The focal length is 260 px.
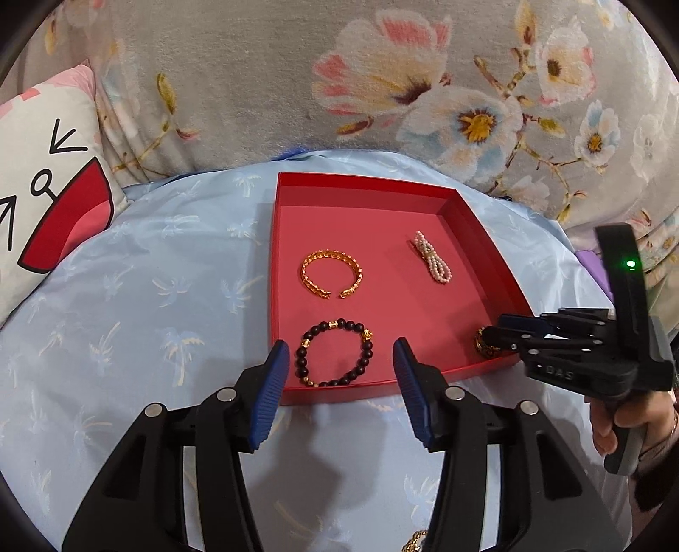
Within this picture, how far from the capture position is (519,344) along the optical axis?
0.526ft

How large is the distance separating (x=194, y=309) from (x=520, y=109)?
0.530 meters

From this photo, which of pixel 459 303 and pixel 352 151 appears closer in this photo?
pixel 459 303

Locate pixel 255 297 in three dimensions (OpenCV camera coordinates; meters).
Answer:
(-0.079, 0.020, 0.238)

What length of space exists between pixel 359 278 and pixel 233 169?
0.881 ft

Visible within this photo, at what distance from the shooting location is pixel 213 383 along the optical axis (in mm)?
171

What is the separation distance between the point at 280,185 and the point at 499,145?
372mm

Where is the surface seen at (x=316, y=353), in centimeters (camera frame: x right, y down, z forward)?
(-1.8, 6.2, 20.3)

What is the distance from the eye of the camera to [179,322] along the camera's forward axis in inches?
7.99

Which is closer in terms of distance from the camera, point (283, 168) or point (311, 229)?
point (311, 229)

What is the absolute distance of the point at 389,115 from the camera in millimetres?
326

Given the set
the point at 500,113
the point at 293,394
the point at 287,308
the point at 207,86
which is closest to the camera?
the point at 293,394

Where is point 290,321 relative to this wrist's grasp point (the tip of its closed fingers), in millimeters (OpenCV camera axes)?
(-42, 4, 87)

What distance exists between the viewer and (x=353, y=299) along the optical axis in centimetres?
24.5

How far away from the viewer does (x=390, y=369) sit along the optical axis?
20.4 centimetres

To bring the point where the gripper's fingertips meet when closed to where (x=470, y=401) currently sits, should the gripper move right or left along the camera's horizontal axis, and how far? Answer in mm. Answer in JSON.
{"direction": "right", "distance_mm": 42}

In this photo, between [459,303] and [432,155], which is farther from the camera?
[432,155]

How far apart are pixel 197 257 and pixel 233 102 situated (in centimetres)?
22.6

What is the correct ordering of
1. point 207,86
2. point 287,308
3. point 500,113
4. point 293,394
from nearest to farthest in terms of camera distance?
point 293,394 < point 287,308 < point 207,86 < point 500,113

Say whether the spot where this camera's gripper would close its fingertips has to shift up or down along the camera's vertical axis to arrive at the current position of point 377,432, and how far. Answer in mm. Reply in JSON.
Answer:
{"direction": "down", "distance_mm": 80}

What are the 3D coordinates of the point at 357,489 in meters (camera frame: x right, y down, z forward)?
(0.012, 0.143, 0.131)

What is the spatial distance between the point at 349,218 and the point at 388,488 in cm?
28.6

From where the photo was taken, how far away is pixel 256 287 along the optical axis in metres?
0.245

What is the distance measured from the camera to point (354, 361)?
20.4cm

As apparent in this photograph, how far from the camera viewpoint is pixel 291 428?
0.520ft

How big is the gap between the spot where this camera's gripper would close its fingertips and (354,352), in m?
0.084

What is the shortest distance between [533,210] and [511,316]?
0.375 meters
